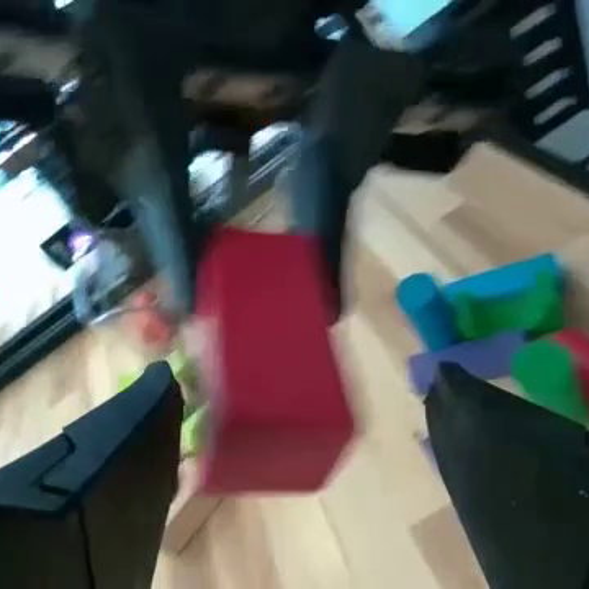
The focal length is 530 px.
1. What is the depth value of the blue block at <424, 305>, in mm?
328 mm
2. Is the purple block at <483, 357> rightward of where the gripper currently is?
yes
3. What is the two-direction offset between the gripper axis and the red rectangular block at <278, 432>, in mm?
left by 5 mm; down by 1 mm
